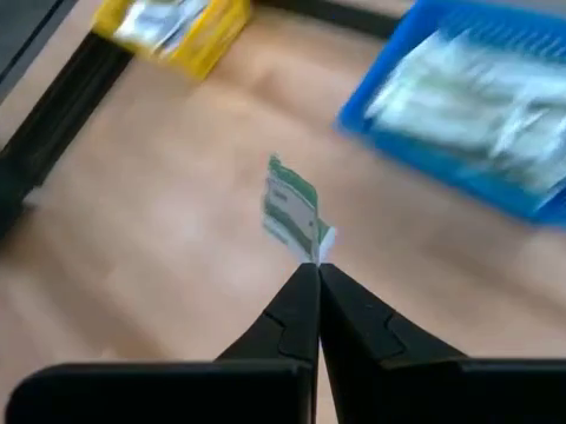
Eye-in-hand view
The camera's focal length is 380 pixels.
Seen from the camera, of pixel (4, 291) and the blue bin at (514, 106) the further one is pixel (4, 291).
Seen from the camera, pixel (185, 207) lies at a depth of 36.0 centimetres.
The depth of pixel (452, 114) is 22.5 centimetres.
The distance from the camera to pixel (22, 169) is 44.6 centimetres.
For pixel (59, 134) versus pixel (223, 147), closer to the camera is pixel (223, 147).
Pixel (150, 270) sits 35.2 centimetres from the camera.
